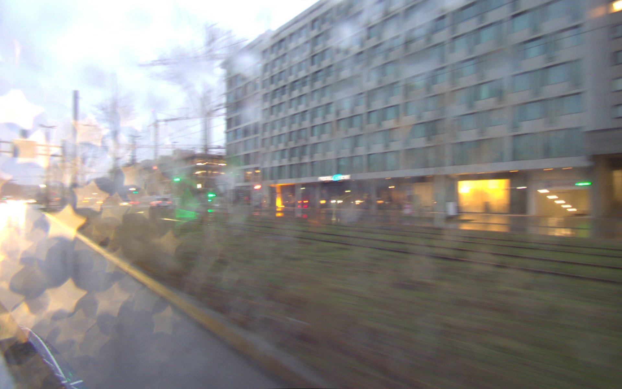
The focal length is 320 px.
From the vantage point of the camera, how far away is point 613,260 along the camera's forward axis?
21.7 feet

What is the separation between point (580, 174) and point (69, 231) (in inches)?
1482

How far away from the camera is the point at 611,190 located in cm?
3142

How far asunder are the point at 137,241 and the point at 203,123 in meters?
4.84

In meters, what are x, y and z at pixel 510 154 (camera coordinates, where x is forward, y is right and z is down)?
(30.86, 19.54, -3.61)

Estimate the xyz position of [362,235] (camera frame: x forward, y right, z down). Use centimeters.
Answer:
(1143, 197, 144)

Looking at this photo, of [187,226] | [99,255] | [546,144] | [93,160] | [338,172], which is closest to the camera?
[99,255]

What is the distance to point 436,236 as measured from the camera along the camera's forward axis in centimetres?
1115

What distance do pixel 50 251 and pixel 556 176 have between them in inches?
1453

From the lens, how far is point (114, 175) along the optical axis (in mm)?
14990

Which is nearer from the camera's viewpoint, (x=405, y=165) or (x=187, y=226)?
(x=187, y=226)

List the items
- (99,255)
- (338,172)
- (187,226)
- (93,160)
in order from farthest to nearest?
(338,172) > (93,160) > (187,226) > (99,255)

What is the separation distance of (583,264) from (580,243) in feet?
12.7

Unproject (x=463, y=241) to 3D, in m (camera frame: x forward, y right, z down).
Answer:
(9.90, 4.81, 1.43)

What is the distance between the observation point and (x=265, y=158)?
62.9 m

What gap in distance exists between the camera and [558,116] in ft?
92.0

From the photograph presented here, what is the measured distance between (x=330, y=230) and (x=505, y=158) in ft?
85.4

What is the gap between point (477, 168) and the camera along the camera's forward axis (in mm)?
32953

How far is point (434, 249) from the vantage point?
809cm

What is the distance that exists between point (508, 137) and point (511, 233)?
873 inches

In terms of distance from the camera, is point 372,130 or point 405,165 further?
point 372,130

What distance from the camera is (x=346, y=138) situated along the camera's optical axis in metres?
46.8

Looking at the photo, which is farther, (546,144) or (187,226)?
(546,144)
